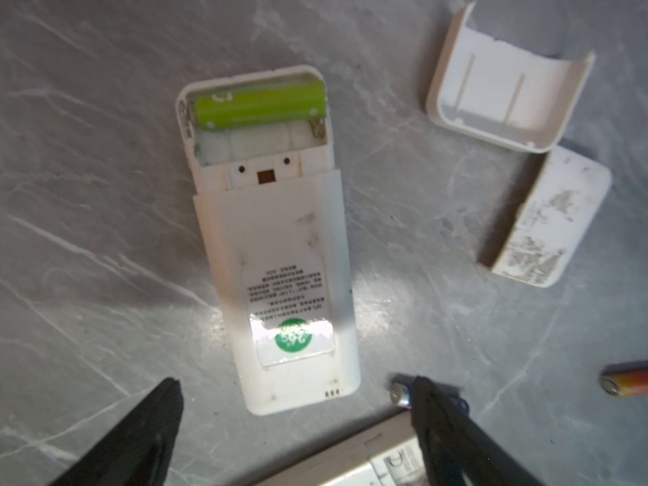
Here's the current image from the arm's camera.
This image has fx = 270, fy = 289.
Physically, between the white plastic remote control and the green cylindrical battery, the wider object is the white plastic remote control.
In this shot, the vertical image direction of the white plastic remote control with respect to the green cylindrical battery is down.
